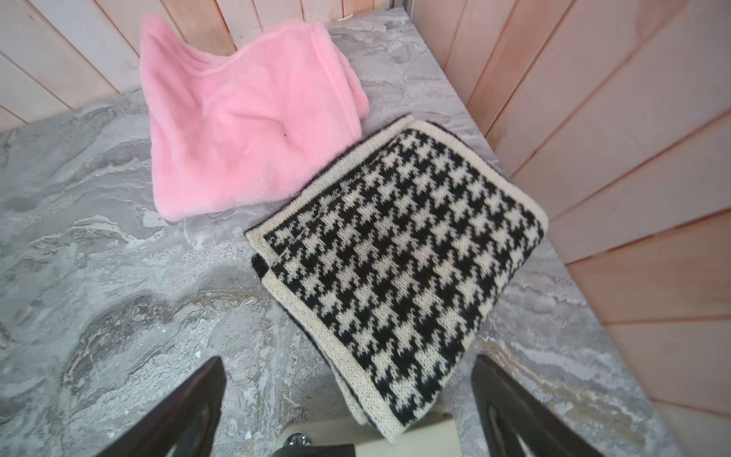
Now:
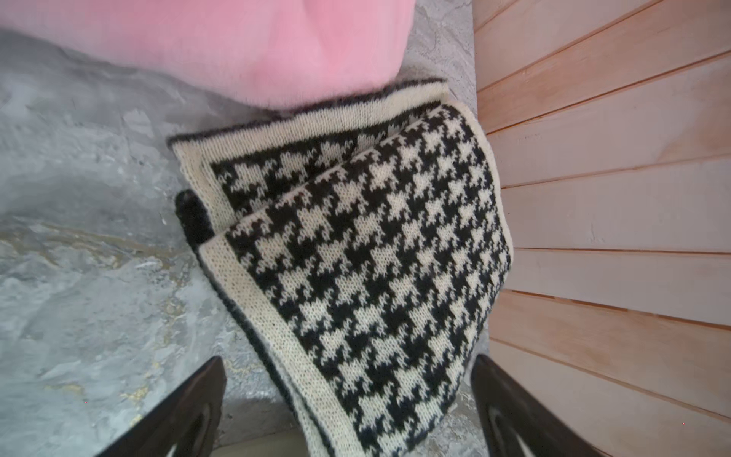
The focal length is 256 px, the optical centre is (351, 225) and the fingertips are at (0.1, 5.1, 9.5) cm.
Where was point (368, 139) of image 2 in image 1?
[347, 182]
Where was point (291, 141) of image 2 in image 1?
[301, 207]
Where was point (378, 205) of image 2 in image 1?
[351, 218]
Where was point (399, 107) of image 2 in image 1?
[365, 152]
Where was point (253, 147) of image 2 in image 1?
[282, 219]
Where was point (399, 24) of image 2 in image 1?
[343, 110]
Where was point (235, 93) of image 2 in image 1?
[270, 197]
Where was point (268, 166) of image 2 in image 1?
[291, 225]
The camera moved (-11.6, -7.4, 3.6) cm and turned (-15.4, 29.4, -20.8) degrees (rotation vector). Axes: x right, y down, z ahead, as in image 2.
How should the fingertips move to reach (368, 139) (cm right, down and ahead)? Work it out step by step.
Same point in image 1: (347, 182)
Lens distortion: small
With the camera's turn undone = (347, 182) rotated by (15.4, -29.4, 20.8) degrees = (232, 68)
Parallax in x = 232 - 368 = -136 px
Pixels from centre = 232 - 351 = -119 px
Depth = (focal length * move right - pixels from centre * move ahead) / parallax = (256 * (-11.6) - (-119) * 3.6) / (-136) = (-2969.6 - (-428.4)) / (-136) = -2541.2 / (-136) = 18.7 cm
Right of the camera: about 1.3 cm
Down from the camera: about -5.9 cm
Offset = (right, down, depth) - fingertips = (1.3, -5.9, 18.7) - (0.1, 5.1, 9.5) = (1.2, -11.0, 9.2) cm
Between the fingers? no
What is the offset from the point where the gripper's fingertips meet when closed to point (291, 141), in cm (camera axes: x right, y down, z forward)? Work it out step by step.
Same point in image 1: (301, 207)
Lens distortion: small
With the camera's turn undone = (301, 207) rotated by (15.4, -29.4, 20.8) degrees = (154, 65)
Parallax in x = 154 - 291 = -137 px
Pixels from centre = 154 - 351 = -197 px
Depth = (focal length * move right - pixels from centre * move ahead) / parallax = (256 * (-11.6) - (-197) * 3.6) / (-137) = (-2969.6 - (-709.2)) / (-137) = -2260.4 / (-137) = 16.5 cm
Right of the camera: about -3.8 cm
Down from the camera: about -5.0 cm
Offset = (right, down, depth) - fingertips = (-3.8, -5.0, 16.5) - (0.1, 5.1, 9.5) = (-3.9, -10.1, 7.0) cm
Between the fingers? no
